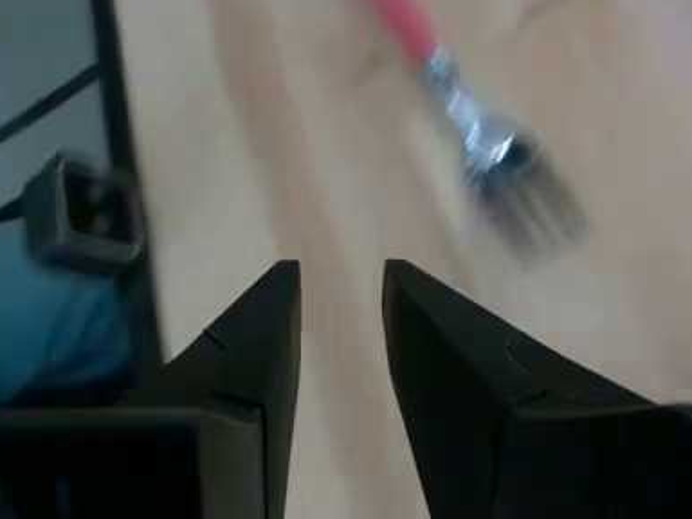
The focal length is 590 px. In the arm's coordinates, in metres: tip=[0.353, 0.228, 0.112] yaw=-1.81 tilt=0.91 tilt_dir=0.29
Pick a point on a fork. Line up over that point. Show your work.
Fork: at (446, 78)
Going straight down, the gripper lands at: (510, 354)
Error right in the image ≈ -0.011 m
Error up in the image ≈ 0.108 m
Image right, in the arm's axes = (cos(yaw), sin(yaw)) = (cos(-1.81), sin(-1.81)) = (-0.237, -0.972)
Image up, in the arm's axes = (-sin(yaw), cos(yaw)) = (0.972, -0.237)
Move = error right × image right + error up × image up = -0.011 × (-0.237, -0.972) + 0.108 × (0.972, -0.237) = (0.108, -0.015) m
New position = tip + move = (0.353, 0.228) + (0.108, -0.015) = (0.461, 0.213) m
Length of the move = √(0.108² + (-0.015)²) = 0.109 m
Lined up before moving (within 0.02 m)? 0.109 ≥ 0.02, so no
